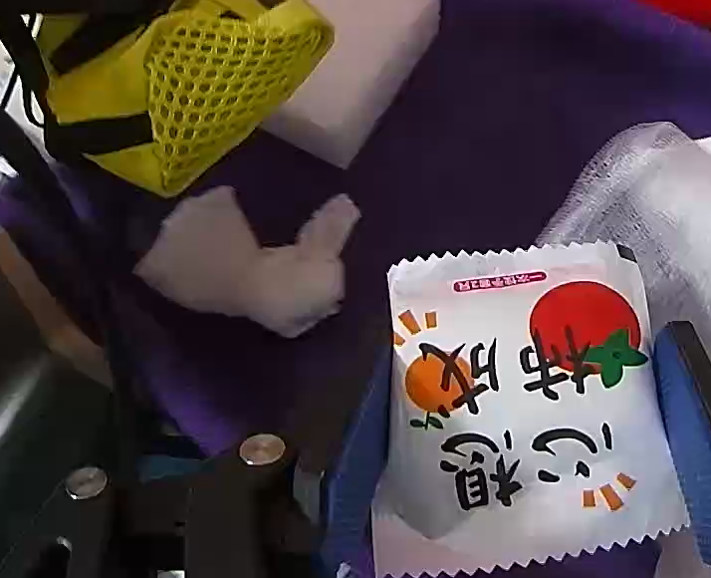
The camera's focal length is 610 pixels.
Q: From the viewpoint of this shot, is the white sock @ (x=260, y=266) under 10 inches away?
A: Yes
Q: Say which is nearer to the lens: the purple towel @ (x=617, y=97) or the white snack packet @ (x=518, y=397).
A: The white snack packet
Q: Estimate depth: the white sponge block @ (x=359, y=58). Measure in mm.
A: Approximately 221 millimetres
